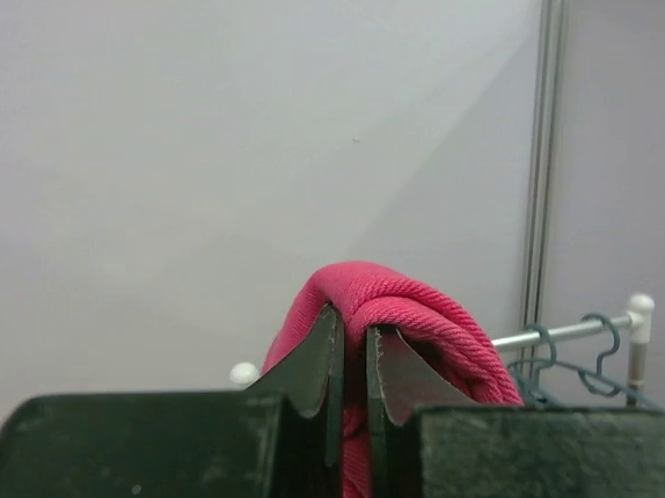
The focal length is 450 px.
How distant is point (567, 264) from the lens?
2.783 feet

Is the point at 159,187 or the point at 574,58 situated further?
the point at 574,58

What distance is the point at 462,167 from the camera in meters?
0.801

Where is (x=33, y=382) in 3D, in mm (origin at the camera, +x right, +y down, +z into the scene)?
(-397, 178, 611)

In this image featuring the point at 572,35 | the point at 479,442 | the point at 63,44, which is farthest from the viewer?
the point at 572,35

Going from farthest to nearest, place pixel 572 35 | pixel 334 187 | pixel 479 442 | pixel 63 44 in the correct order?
pixel 572 35 > pixel 334 187 > pixel 63 44 > pixel 479 442

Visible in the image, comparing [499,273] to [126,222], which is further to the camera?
[499,273]

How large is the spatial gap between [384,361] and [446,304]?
42 mm

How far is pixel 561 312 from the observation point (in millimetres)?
872

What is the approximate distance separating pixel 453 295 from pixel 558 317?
0.227 m

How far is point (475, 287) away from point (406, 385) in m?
0.841

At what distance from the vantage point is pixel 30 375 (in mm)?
607

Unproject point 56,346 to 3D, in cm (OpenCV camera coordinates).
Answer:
(-36.6, 13.0, 61.0)

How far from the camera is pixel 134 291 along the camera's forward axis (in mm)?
632

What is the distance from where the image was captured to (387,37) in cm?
69.6

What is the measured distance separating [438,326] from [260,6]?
2.041 feet

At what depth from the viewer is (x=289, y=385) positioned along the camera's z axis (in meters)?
0.081

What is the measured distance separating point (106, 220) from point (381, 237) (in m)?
0.415

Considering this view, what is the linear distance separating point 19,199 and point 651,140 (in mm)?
890

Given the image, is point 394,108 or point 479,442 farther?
point 394,108

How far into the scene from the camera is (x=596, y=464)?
2.9 cm

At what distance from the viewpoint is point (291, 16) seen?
2.088 ft

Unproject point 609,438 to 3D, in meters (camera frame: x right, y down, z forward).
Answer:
(0.019, 0.013, 0.030)
